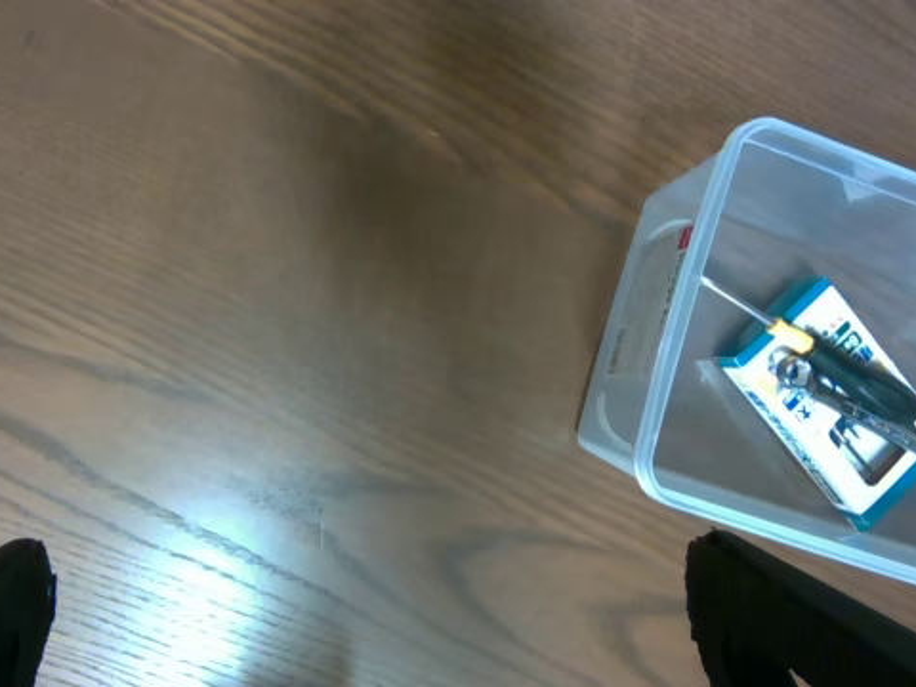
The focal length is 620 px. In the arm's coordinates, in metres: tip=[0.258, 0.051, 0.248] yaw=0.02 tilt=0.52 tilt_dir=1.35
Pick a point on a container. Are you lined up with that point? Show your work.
Container: pixel (794, 208)
Going straight down, the gripper lands at: (325, 423)
Gap right in the picture ≈ 0.286 m
Gap up in the picture ≈ 0.133 m
Picture right, in the arm's axes = (cos(yaw), sin(yaw)) = (cos(0.02), sin(0.02)) = (1.000, 0.020)
Picture up, in the arm's axes = (-sin(yaw), cos(yaw)) = (-0.020, 1.000)
Move = gap right · picture right + gap up · picture up = 0.286 · (1.000, 0.020) + 0.133 · (-0.020, 1.000) = (0.283, 0.139) m
Goal = tip + move = (0.258, 0.051) + (0.283, 0.139) = (0.541, 0.190) m
Distance to move = √(0.283² + 0.139²) = 0.315 m
Lined up (within 0.02 m)? 0.315 ≥ 0.02, so no
